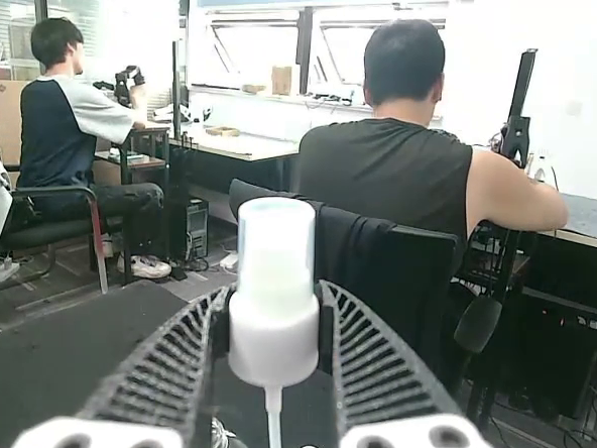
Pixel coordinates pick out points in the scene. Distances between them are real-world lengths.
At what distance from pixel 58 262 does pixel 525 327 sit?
1980 mm

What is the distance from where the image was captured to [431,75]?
2.751 ft

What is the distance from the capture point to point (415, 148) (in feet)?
2.66

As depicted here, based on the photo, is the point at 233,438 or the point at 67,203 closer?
the point at 233,438

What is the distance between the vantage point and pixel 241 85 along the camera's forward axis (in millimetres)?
2954

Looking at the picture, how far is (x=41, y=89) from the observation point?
1.70 m

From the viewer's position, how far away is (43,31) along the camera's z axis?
68.37 inches

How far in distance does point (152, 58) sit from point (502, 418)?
9.554 feet

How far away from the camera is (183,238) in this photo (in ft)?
7.72

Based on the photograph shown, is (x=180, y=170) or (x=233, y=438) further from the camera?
(x=180, y=170)

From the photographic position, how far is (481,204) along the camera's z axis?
0.82m

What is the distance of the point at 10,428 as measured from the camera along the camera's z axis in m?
0.47

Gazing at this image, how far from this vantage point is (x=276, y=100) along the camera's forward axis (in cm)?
269.8

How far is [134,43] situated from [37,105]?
155.2 cm

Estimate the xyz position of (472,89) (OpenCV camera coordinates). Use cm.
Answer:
(79.8, -61.8, 209.7)

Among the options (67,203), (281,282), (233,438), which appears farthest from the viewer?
(67,203)

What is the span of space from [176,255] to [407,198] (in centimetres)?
177.5

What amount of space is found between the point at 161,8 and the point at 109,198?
72.46 inches

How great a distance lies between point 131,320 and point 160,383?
0.62m

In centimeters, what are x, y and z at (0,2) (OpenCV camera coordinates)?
(-164.7, -122.3, 247.7)

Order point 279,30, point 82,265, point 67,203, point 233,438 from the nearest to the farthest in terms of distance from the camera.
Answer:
1. point 233,438
2. point 67,203
3. point 82,265
4. point 279,30

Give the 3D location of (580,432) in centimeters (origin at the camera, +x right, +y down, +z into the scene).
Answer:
(87.0, 64.3, 143.2)

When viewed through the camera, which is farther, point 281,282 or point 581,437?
point 581,437
